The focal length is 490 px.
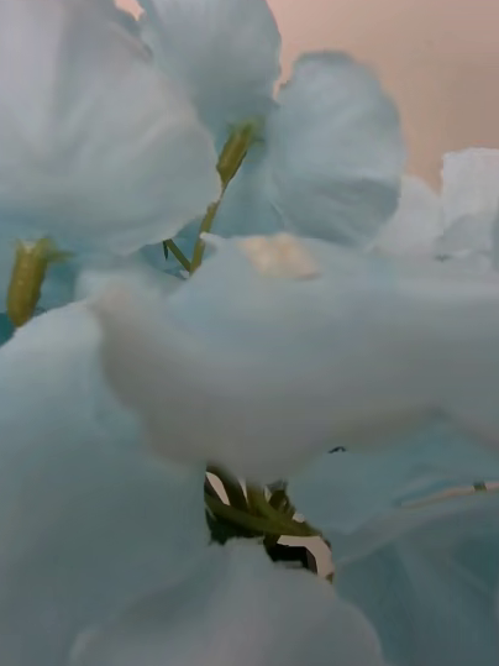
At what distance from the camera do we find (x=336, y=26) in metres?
0.228

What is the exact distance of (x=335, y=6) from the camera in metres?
0.228

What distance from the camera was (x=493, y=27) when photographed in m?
0.225

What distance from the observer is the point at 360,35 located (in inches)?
8.96

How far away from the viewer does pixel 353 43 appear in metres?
0.228

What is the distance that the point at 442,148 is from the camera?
0.737 ft

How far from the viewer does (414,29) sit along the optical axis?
0.743 feet

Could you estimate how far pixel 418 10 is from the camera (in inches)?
8.93

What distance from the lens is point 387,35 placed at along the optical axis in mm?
227
